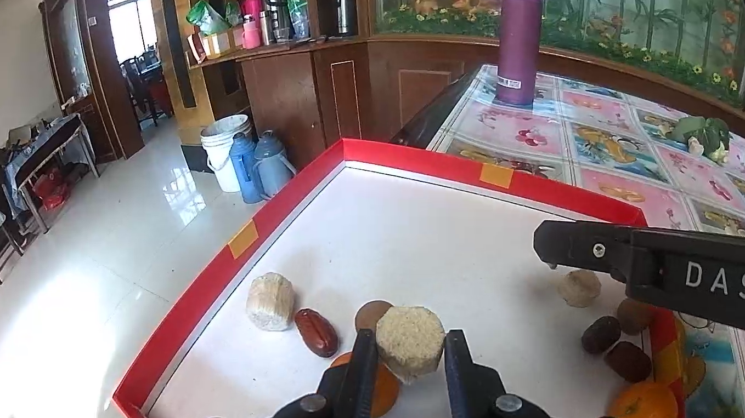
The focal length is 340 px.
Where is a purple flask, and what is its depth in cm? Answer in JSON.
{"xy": [518, 38], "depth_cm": 40.4}
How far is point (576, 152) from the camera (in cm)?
35.5
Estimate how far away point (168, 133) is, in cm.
264.4
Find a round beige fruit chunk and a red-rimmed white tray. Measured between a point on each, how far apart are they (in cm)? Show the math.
Round beige fruit chunk: at (411, 342), depth ≈ 11.5 cm
Red-rimmed white tray: at (282, 216), depth ≈ 22.4 cm
Difference across the image ≈ 10.6 cm
Depth difference = 22.4 - 11.5 = 10.9 cm
Total distance = √(difference across the image² + depth difference²) = √(10.6² + 10.9²) = 15.2 cm
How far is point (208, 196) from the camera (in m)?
1.683
